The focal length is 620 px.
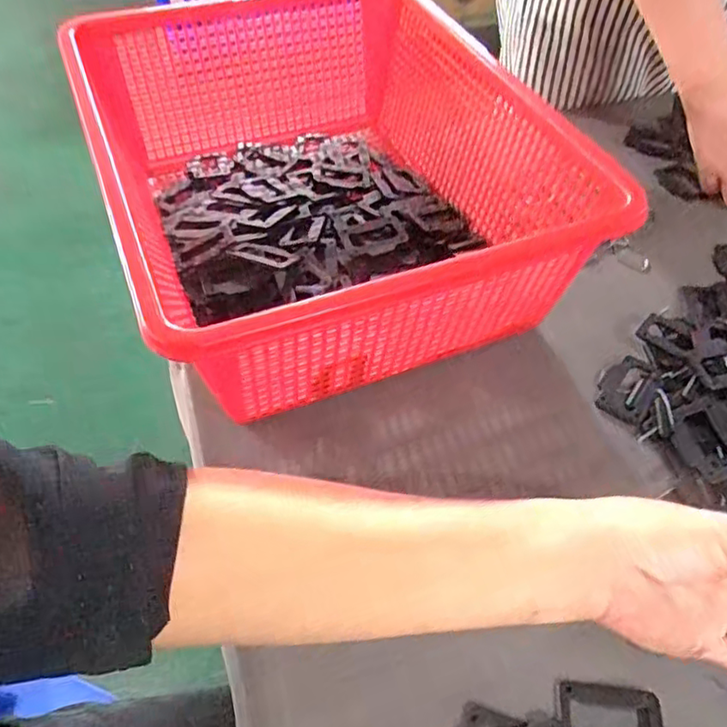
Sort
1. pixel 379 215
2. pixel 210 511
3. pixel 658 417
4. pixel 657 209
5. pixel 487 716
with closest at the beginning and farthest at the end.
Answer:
1. pixel 210 511
2. pixel 487 716
3. pixel 658 417
4. pixel 379 215
5. pixel 657 209

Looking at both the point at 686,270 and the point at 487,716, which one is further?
the point at 686,270

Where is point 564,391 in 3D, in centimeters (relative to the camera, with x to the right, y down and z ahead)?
(14.3, 2.0, 44.2)

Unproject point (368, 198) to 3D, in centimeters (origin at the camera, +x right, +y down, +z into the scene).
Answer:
(0.5, -14.8, 56.0)

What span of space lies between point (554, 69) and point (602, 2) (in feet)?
0.245

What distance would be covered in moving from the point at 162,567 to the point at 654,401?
339 millimetres

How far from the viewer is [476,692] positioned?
0.315 m

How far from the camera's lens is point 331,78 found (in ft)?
2.138

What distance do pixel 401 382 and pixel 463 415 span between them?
2.02 inches

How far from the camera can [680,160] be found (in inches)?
25.50

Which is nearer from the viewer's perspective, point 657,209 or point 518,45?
point 657,209

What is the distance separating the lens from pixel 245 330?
0.987 ft

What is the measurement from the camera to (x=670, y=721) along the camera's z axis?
0.311 metres

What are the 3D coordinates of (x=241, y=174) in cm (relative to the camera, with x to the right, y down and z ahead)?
(-11.4, -17.6, 58.4)

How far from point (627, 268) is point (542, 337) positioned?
0.449 feet

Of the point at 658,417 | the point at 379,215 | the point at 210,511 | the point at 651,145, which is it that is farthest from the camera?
the point at 651,145

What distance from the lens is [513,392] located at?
438 millimetres

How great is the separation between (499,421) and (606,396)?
8.4cm

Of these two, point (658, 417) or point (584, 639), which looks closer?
point (584, 639)

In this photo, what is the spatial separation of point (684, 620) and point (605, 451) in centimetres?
15.1

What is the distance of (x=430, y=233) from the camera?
0.529m

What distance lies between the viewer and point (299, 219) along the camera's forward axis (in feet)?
1.768

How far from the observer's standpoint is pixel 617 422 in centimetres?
43.2
